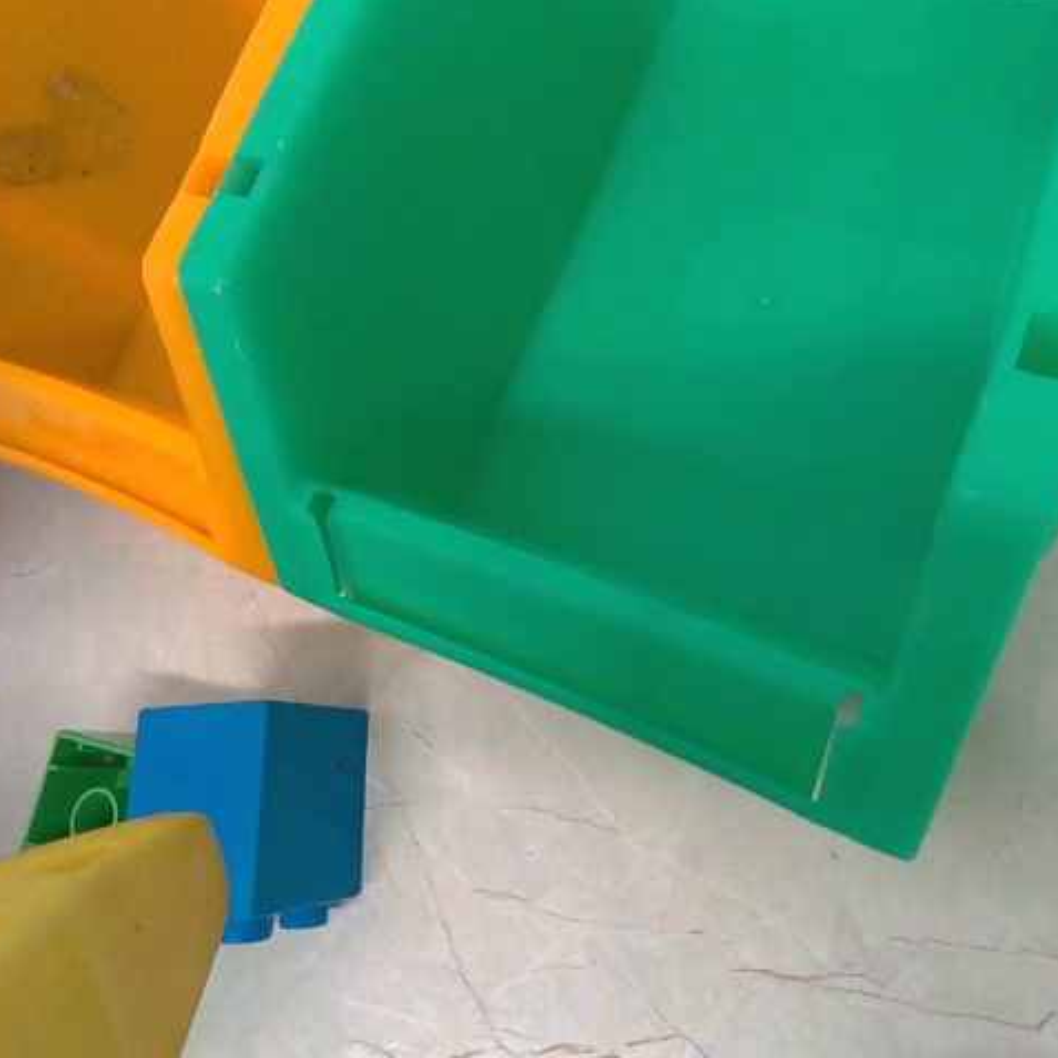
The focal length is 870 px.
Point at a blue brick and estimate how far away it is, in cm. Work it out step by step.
Location: (262, 804)
Edges: (241, 944), (250, 702)
Size in the image = sqrt((250 - 241)**2 + (944 - 702)**2) = 242 px
Actual size ~ 4.5 cm
Distance = focal length * actual size / size in the image = 870 * 4.5 / 242 = 16.2 cm
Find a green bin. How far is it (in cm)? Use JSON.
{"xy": [608, 637], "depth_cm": 13.1}
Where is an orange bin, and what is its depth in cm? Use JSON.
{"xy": [52, 418], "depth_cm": 18.4}
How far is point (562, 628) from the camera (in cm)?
13.6
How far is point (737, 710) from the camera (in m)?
0.125
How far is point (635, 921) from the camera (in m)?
0.161
